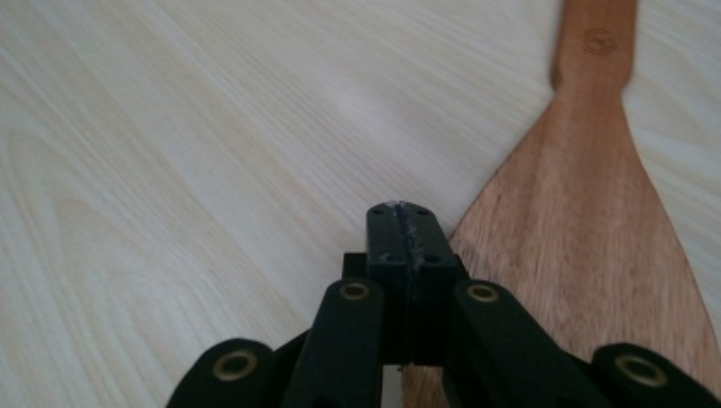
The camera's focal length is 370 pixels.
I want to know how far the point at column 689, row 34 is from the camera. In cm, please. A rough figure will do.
approx. 14 centimetres
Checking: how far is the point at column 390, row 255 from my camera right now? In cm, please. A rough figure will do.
approx. 8 centimetres
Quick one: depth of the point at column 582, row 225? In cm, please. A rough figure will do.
approx. 11 centimetres
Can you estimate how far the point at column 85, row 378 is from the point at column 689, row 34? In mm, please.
approx. 240 millimetres
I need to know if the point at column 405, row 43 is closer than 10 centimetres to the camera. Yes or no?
no
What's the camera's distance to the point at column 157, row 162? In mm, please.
approx. 139 millimetres
